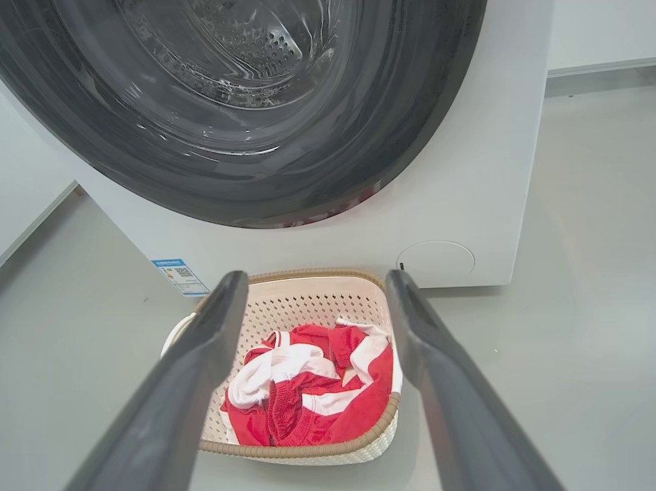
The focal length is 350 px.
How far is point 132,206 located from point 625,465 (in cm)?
73.8

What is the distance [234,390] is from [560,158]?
2.686 ft

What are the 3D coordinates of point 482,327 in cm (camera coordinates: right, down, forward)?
(24.0, 12.8, 53.2)

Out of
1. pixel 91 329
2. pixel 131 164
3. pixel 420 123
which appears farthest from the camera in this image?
pixel 91 329

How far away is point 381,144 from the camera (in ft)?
1.27

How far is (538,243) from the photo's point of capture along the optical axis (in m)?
0.62

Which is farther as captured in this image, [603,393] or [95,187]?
[95,187]

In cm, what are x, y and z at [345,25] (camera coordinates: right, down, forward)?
(1.7, -21.7, 35.5)

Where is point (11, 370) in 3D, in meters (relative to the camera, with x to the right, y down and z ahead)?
(-0.750, 0.293, 0.773)

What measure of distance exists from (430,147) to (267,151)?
0.630ft

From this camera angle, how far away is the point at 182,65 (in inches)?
17.03

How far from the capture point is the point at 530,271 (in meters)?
0.58

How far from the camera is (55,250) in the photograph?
107.1 cm

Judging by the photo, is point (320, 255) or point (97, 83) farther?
point (320, 255)

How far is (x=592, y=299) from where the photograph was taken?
0.52 meters

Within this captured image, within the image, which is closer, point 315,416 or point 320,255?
point 315,416

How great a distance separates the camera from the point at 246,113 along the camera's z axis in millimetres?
441

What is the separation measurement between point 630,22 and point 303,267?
0.94m

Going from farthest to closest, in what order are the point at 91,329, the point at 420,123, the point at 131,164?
1. the point at 91,329
2. the point at 131,164
3. the point at 420,123

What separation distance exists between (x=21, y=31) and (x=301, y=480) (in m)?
0.62

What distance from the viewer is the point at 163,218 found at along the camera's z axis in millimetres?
553

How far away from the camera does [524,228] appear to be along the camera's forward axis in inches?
25.86

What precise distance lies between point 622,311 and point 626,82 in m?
0.77
